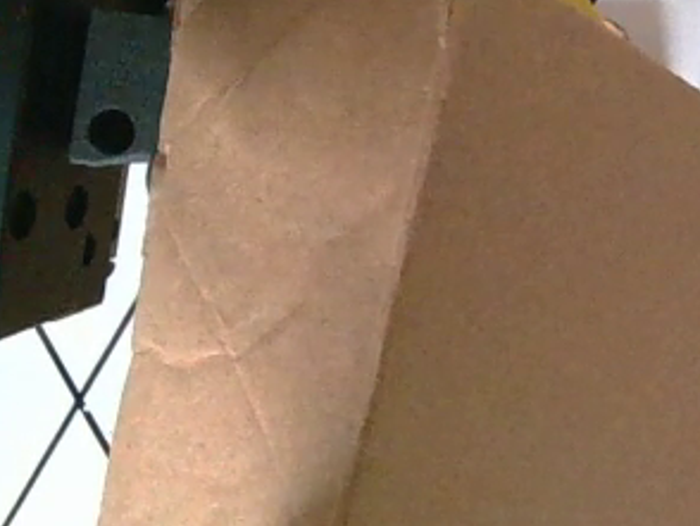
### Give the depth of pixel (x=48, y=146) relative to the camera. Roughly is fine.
Around 134 mm.

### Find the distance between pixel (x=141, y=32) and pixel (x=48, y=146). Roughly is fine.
About 20 mm apart.

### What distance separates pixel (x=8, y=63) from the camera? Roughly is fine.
Close to 126 mm.

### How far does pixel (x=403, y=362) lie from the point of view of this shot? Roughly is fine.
Approximately 96 mm.

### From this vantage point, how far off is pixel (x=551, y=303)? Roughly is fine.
That's 112 mm.

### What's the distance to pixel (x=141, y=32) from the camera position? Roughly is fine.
About 131 mm from the camera.

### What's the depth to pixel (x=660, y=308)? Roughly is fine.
About 131 mm.

